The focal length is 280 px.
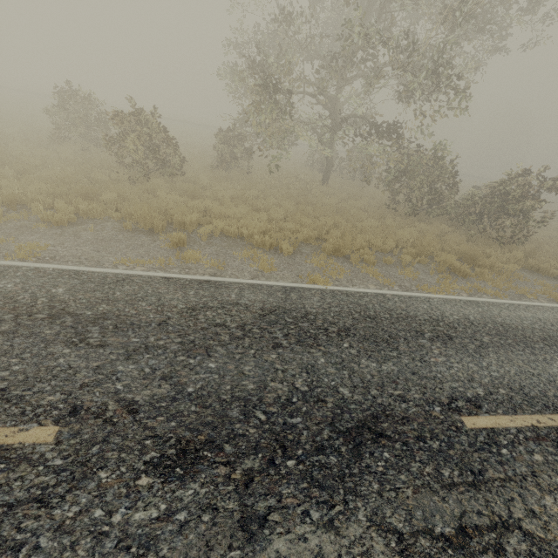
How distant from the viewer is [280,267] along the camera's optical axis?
7.77 metres

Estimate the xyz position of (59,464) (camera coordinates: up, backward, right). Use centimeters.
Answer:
(-183, -276, -217)

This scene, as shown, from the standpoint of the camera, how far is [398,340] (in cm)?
543

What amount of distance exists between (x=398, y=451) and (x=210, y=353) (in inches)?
113

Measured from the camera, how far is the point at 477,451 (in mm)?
3666

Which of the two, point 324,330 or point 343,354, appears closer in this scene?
point 343,354

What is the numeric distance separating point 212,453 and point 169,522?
2.19 feet

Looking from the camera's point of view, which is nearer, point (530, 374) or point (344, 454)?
point (344, 454)

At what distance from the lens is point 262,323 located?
5.20 m

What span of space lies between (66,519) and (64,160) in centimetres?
1520

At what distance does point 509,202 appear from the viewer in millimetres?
12406

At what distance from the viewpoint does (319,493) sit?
2.93 metres

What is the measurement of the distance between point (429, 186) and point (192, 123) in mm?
33901

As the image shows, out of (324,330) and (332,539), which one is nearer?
(332,539)

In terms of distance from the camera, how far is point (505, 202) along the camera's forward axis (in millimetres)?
13188

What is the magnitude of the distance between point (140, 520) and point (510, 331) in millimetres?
7772

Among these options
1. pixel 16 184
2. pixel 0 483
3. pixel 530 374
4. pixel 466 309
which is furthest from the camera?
pixel 16 184

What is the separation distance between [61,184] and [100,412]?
926cm

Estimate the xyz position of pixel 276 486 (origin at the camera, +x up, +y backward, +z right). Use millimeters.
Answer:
(-2171, -2926, -23)

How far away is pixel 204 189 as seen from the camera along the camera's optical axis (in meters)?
12.6

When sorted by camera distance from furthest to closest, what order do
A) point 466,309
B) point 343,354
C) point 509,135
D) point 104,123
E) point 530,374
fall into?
1. point 509,135
2. point 104,123
3. point 466,309
4. point 530,374
5. point 343,354

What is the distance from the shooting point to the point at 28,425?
9.87 ft
